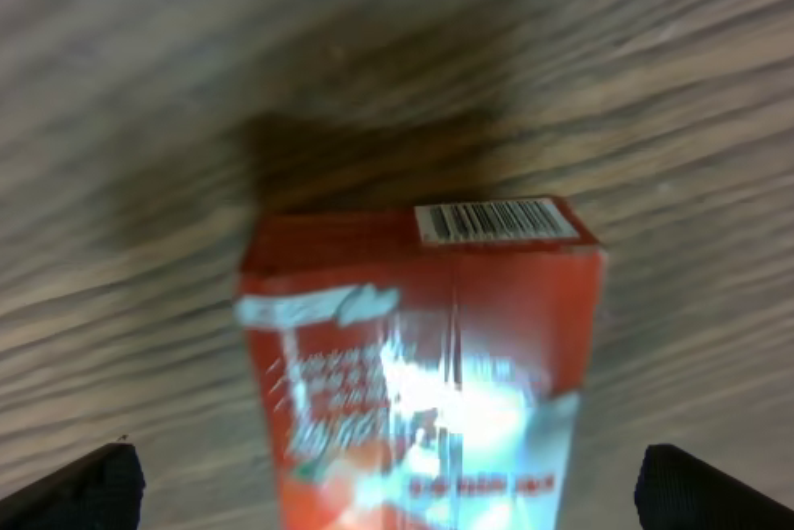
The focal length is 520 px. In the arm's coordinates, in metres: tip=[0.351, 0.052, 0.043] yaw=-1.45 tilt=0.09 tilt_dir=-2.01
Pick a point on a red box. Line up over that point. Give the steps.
Red box: pixel (416, 308)
Where the gripper would land: (375, 416)
Gap right in the image ≈ 0.008 m
Gap up in the image ≈ 0.024 m
Image right, in the arm's axes = (cos(yaw), sin(yaw)) = (cos(-1.45), sin(-1.45)) = (0.121, -0.993)
Image up, in the arm's axes = (-sin(yaw), cos(yaw)) = (0.993, 0.121)
Move = gap right × image right + gap up × image up = 0.008 × (0.121, -0.993) + 0.024 × (0.993, 0.121) = (0.025, -0.005) m
New position = tip + move = (0.351, 0.052) + (0.025, -0.005) = (0.376, 0.047) m
Length of the move = √(0.025² + (-0.005)²) = 0.025 m
Lined up already (within 0.02 m)? 0.025 ≥ 0.02, so no
